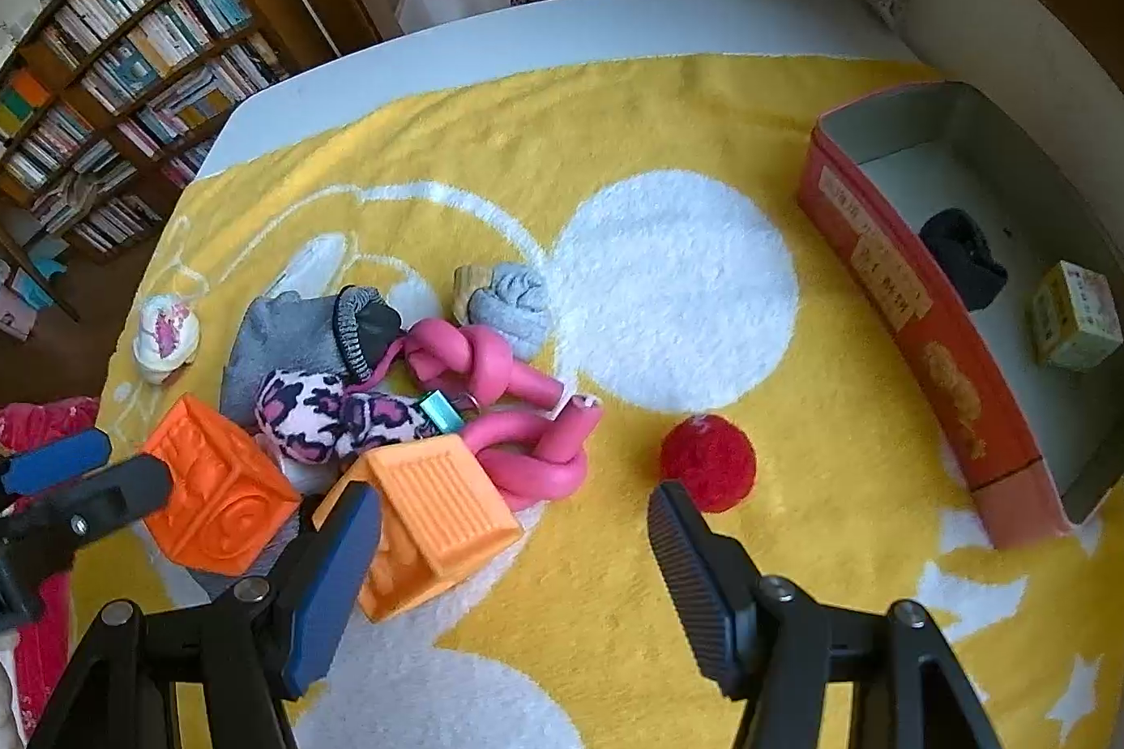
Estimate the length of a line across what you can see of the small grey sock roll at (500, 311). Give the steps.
Physical size ≈ 4.9 cm
Opposite edges: (450, 311), (549, 311)
Size in the image = 549 − 450 = 99 px
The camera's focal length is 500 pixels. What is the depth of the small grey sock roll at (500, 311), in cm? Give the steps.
Depth = focal length × physical size ÷ size in the image = 500 × 4.9 ÷ 99 = 24.7 cm
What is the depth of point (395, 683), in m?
0.198
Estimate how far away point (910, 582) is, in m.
0.153
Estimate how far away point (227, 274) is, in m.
0.363
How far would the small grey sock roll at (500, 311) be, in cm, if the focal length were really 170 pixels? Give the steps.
Depth = focal length × physical size ÷ size in the image = 170 × 4.9 ÷ 99 = 8.4 cm
